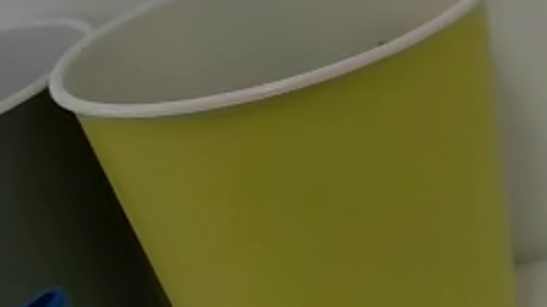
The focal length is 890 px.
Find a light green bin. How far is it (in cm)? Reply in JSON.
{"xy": [317, 274], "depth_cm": 36.6}
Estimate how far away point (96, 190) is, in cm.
44.8
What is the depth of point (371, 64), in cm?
32.6
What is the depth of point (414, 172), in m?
0.362
